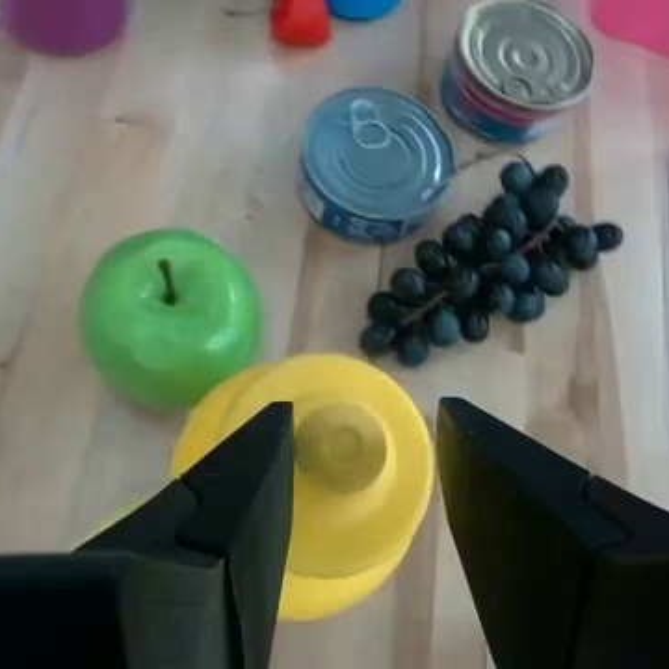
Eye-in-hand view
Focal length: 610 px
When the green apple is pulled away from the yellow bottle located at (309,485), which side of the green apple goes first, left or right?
left

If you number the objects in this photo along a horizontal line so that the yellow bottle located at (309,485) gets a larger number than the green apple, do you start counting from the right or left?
left

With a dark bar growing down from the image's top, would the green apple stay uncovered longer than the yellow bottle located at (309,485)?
no

